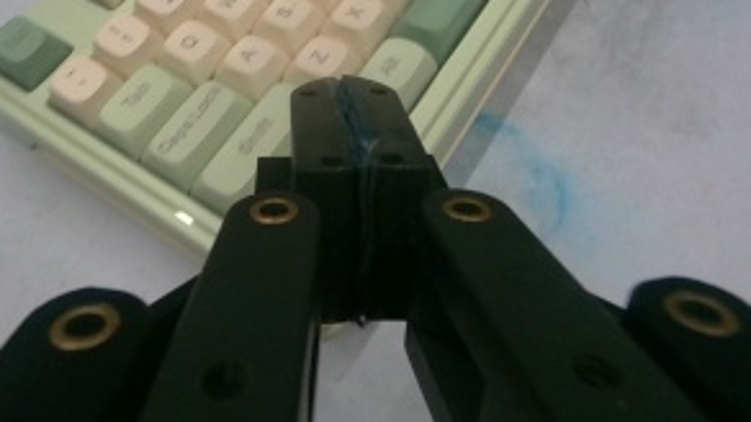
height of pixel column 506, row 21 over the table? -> 20 mm
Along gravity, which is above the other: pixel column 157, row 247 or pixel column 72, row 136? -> Pixel column 72, row 136
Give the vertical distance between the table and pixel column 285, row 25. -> 30 mm
